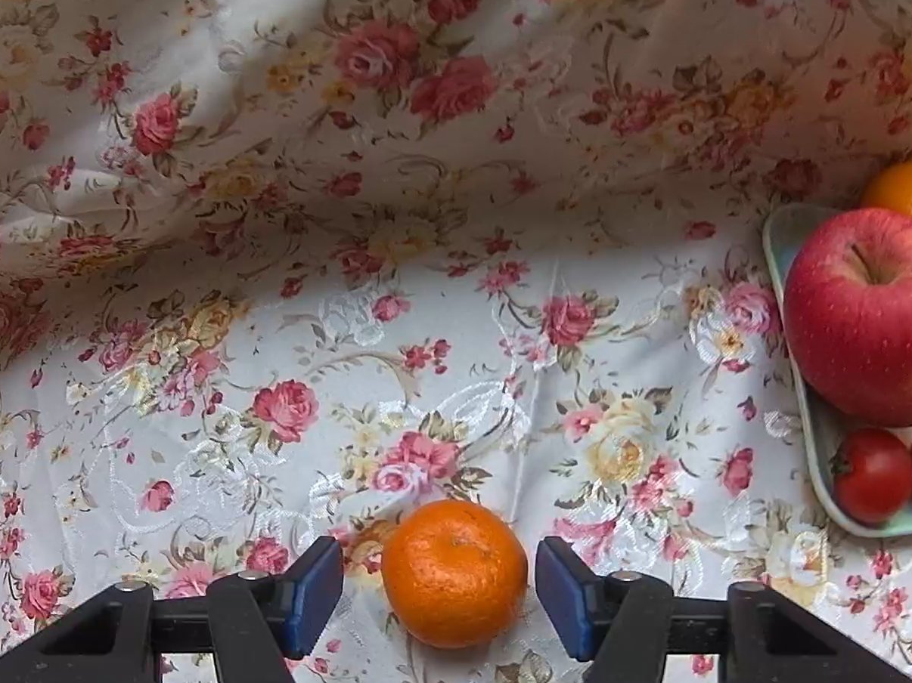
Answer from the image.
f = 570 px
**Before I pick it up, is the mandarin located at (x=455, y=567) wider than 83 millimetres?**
nope

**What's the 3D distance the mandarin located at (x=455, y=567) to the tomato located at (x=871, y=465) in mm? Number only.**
143

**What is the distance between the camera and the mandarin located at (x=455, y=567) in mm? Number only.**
149

